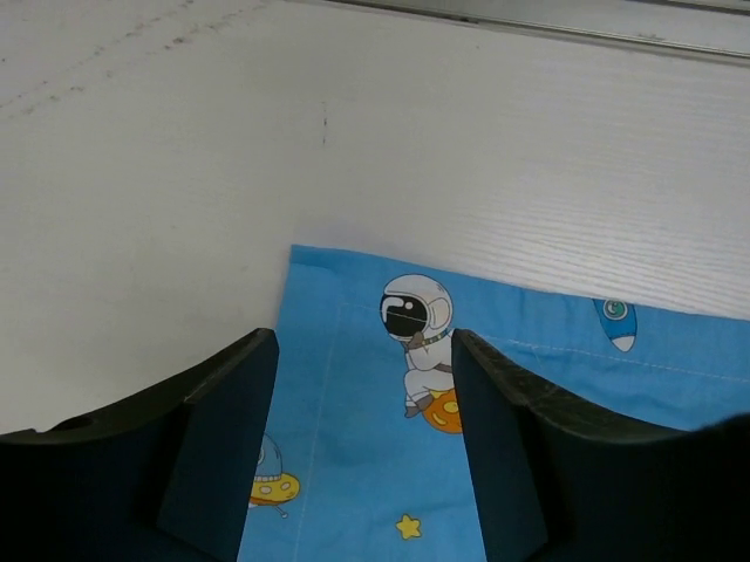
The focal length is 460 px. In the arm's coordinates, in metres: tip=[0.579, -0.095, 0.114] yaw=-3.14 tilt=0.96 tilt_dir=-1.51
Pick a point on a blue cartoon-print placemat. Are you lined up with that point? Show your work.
Blue cartoon-print placemat: pixel (363, 479)
Spot straight below the gripper: (381, 331)
Error right in the image ≈ -0.010 m
Error up in the image ≈ -0.075 m
Image right, in the arm's axes = (cos(yaw), sin(yaw)) = (cos(-3.14), sin(-3.14)) = (-1.000, -0.002)
Image up, in the arm's axes = (-sin(yaw), cos(yaw)) = (0.002, -1.000)
Move = error right × image right + error up × image up = -0.010 × (-1.000, -0.002) + (-0.075) × (0.002, -1.000) = (0.010, 0.075) m
New position = tip + move = (0.579, -0.095) + (0.010, 0.075) = (0.589, -0.020) m
Length of the move = √(0.010² + 0.075²) = 0.076 m
Lined up (within 0.02 m)? 0.076 ≥ 0.02, so no
